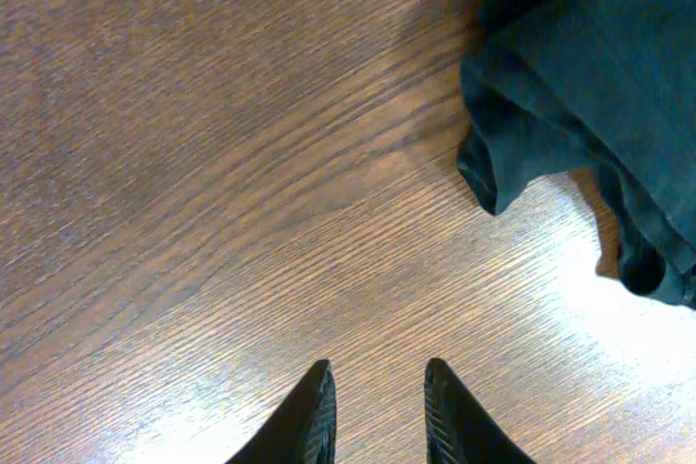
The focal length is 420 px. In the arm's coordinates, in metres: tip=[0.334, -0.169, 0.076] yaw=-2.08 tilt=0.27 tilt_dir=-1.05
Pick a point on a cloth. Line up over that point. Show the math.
Cloth: pixel (633, 88)
Spot straight below the gripper: (353, 267)
Error right in the picture: about 0.099 m
Error up in the picture: about 0.073 m
Picture right, in the arm's axes = (cos(yaw), sin(yaw)) = (cos(-2.08), sin(-2.08)) = (-0.487, -0.873)
Picture up, in the arm's axes = (-sin(yaw), cos(yaw)) = (0.873, -0.487)
Move = error right * picture right + error up * picture up = 0.099 * (-0.487, -0.873) + 0.073 * (0.873, -0.487) = (0.016, -0.122) m
New position = tip + move = (0.334, -0.169) + (0.016, -0.122) = (0.350, -0.291) m
Length of the move = sqrt(0.016^2 + (-0.122)^2) = 0.123 m
Lined up to begin with (within 0.02 m)? 0.123 >= 0.02, so no
